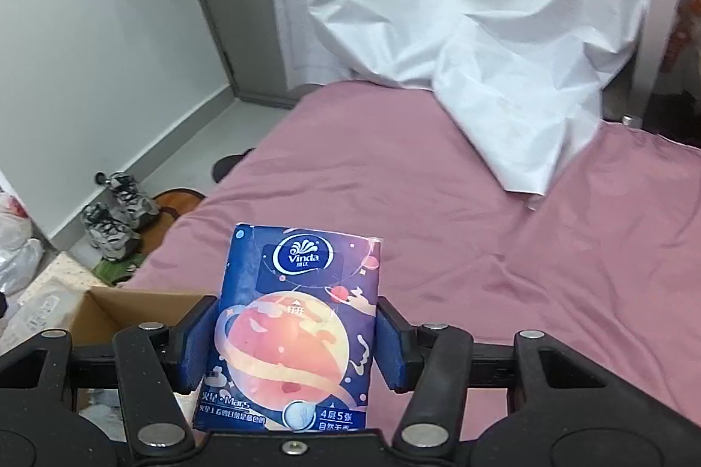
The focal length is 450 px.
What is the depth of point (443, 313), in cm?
36.2
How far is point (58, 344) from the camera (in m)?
0.083
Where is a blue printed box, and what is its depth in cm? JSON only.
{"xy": [290, 359], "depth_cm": 10.9}
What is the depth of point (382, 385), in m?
0.325
